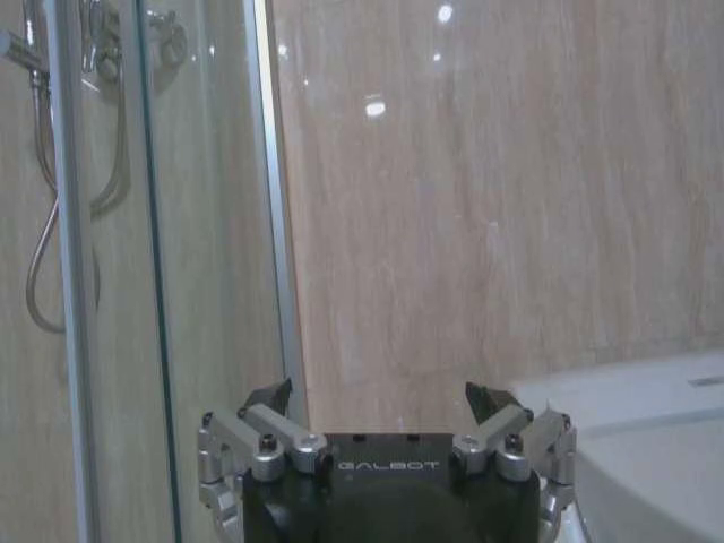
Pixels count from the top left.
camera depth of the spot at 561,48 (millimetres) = 586
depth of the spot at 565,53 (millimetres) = 585
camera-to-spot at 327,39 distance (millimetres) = 636
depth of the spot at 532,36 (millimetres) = 594
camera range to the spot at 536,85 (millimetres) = 587
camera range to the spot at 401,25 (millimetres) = 622
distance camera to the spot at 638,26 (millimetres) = 575
